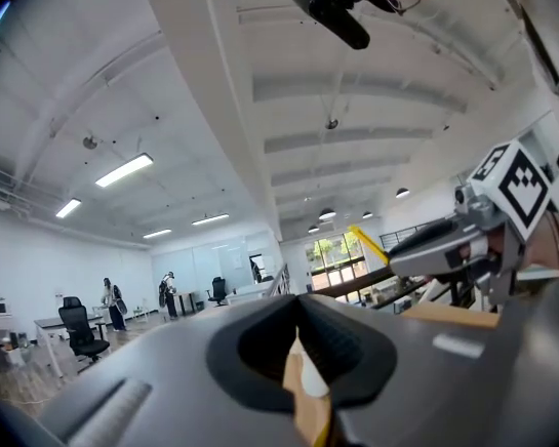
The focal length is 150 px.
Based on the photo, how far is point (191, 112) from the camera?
6.420ft

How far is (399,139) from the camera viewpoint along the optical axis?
3512mm

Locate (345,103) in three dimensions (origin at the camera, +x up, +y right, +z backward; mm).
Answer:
(2268, 1194, -2281)

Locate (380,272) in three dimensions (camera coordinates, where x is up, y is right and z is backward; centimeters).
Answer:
(-33.9, 67.5, -90.5)

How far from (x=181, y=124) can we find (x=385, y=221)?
7871 mm

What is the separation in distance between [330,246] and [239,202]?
12.824 feet

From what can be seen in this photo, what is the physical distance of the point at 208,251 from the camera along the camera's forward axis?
17.234ft

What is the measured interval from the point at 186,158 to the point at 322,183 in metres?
4.166

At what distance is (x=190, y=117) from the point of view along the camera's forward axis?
203.9 centimetres

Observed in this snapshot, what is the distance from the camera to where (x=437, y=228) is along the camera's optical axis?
0.436 ft

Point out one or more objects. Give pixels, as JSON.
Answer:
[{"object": "knife", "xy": [367, 243]}]

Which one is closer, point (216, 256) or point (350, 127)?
point (350, 127)

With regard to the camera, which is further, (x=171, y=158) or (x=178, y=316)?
(x=178, y=316)

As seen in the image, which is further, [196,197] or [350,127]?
[196,197]

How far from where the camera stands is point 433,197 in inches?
153.54

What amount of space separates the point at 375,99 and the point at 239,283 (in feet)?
20.334

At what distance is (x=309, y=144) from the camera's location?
128.90 inches

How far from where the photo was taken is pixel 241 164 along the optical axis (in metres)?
1.369
